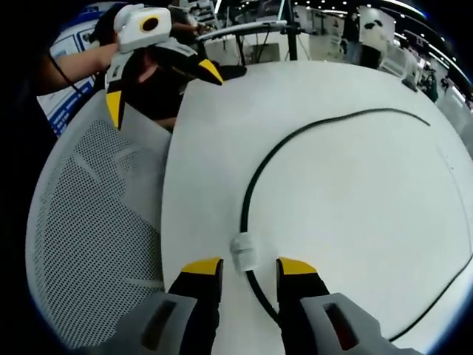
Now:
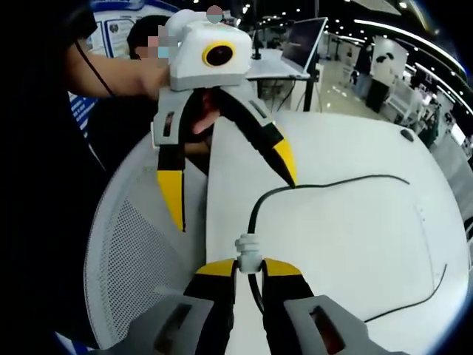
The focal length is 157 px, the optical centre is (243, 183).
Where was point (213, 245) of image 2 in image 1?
[173, 204]
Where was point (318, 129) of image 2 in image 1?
[306, 72]
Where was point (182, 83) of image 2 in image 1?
moved
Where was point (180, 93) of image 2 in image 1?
moved
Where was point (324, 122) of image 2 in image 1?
[313, 67]
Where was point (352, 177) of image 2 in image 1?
[357, 110]
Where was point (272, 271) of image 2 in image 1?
on the gripper
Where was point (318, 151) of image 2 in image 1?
[309, 87]
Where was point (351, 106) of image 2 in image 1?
hidden
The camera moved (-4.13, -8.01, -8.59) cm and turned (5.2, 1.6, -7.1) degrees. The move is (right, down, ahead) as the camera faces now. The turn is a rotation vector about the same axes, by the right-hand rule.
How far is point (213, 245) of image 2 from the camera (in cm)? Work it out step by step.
Match in image 1: (173, 204)
Lens distortion: too large to triangulate
Depth by eye ≈ 25.9 cm
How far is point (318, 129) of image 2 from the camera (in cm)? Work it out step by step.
Match in image 1: (306, 72)
Lens distortion: too large to triangulate
Depth by eye ≈ 44.9 cm
